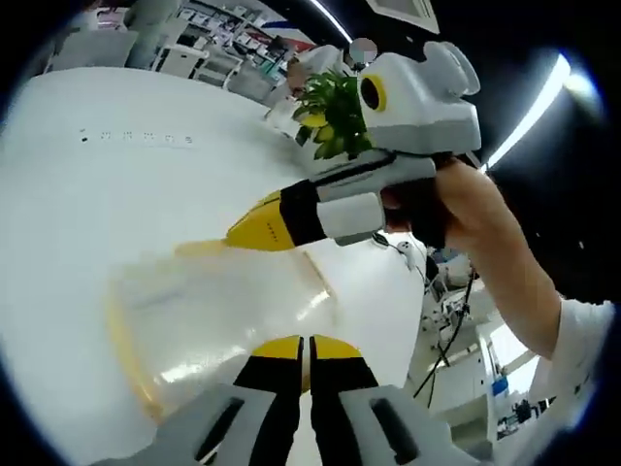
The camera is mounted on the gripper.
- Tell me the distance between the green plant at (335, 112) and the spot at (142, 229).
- 477 mm
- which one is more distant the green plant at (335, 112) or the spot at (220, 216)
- the green plant at (335, 112)
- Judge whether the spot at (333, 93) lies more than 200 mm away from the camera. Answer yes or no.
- yes
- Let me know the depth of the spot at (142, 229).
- 164 mm
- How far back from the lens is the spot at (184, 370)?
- 121 mm
